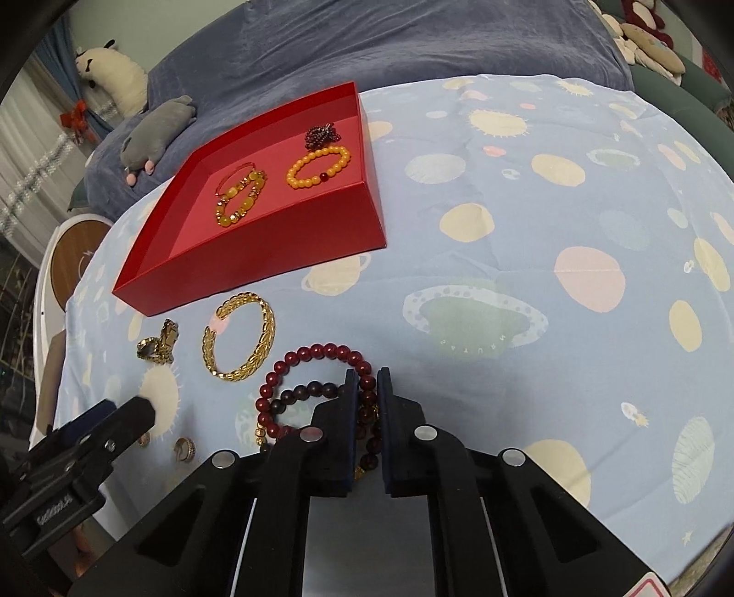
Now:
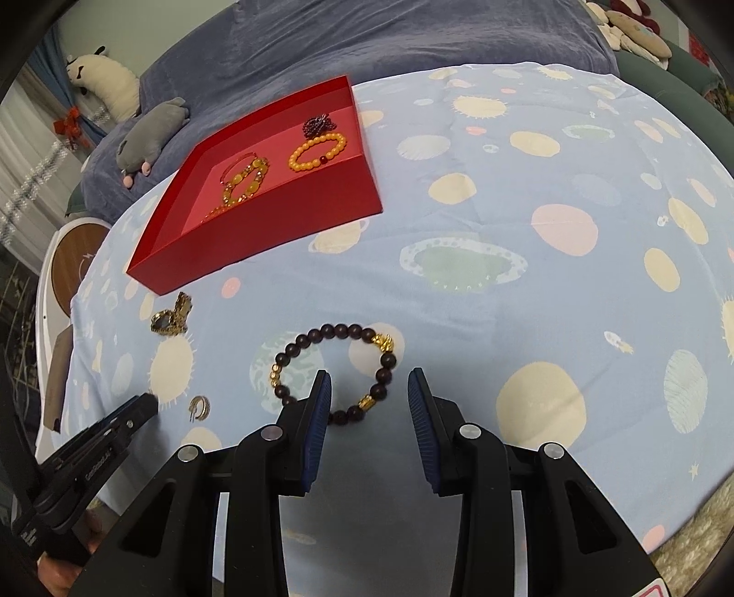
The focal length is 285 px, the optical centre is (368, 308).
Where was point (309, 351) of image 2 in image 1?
[297, 408]
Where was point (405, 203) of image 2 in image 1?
[412, 238]
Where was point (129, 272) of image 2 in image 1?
[115, 292]
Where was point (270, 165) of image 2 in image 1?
[267, 178]
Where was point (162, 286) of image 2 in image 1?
[149, 308]
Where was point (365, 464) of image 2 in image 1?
[353, 534]
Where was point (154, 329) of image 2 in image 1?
[140, 355]
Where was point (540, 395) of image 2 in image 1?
hidden
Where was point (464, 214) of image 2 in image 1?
[480, 256]
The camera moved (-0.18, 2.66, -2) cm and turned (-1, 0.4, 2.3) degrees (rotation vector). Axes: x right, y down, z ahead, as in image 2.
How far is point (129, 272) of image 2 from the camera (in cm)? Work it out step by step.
In image 1: (115, 292)
Lens distortion: too large to triangulate
Estimated depth ≈ 19.5 cm
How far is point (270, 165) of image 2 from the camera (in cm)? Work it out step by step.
In image 1: (267, 178)
Lens distortion: too large to triangulate
Estimated depth ≈ 28.3 cm
